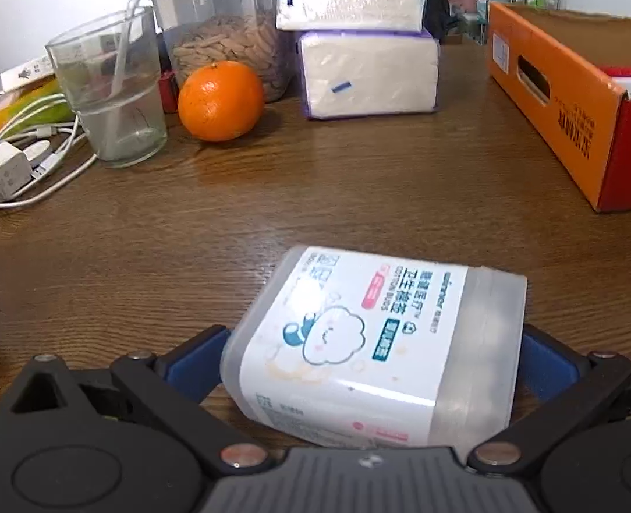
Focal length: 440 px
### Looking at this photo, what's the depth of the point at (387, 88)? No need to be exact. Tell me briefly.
About 293 millimeters from the camera.

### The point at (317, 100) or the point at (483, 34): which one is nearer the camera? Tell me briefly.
Should be the point at (317, 100).

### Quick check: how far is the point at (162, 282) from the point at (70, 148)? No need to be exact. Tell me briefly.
approx 232 millimeters

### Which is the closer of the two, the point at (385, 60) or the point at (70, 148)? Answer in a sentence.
That's the point at (385, 60).

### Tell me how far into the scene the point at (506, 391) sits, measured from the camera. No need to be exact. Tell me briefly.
About 99 millimeters from the camera.

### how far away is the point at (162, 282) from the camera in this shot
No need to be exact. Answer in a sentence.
I'd estimate 208 millimeters.

